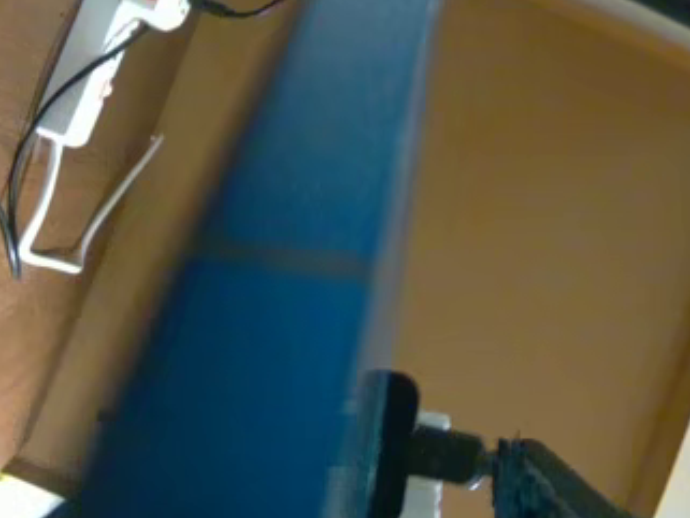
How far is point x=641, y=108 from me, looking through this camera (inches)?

36.2

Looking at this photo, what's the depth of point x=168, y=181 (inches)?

35.4

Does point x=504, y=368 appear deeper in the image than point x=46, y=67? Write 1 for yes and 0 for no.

1

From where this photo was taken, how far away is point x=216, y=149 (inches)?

35.6

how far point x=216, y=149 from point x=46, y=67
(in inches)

17.4

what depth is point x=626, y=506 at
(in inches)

37.0

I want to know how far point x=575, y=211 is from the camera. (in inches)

36.0

